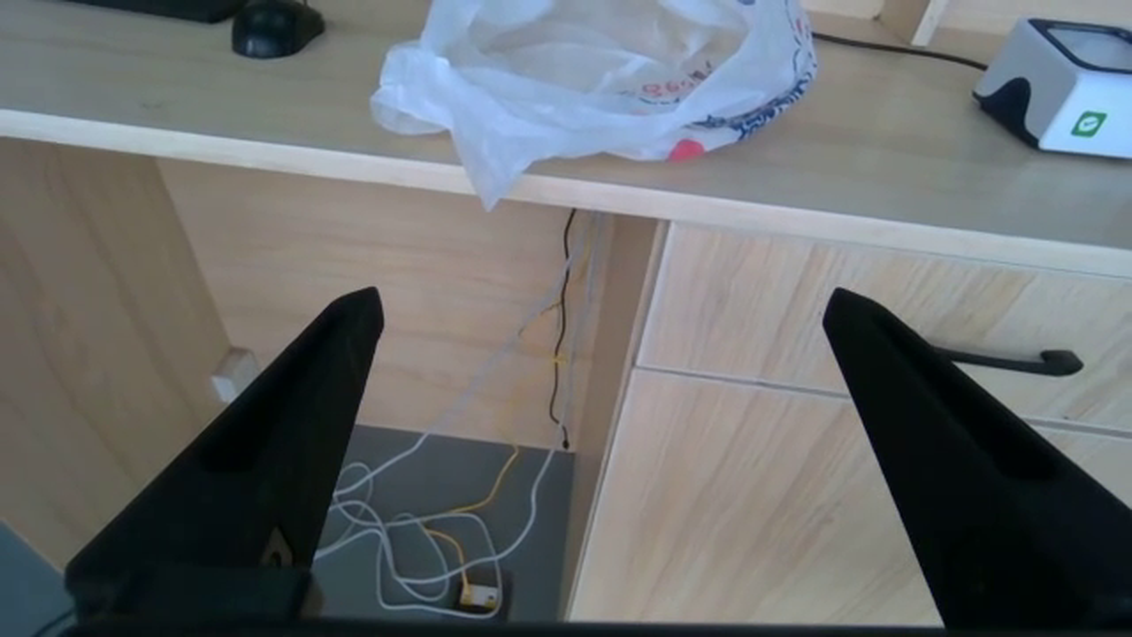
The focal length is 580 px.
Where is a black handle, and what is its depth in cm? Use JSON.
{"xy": [1058, 363], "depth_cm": 40.6}
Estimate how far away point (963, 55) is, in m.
0.64
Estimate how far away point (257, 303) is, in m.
1.11
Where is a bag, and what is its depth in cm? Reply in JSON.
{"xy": [556, 107], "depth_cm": 33.1}
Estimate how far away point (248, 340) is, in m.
1.19
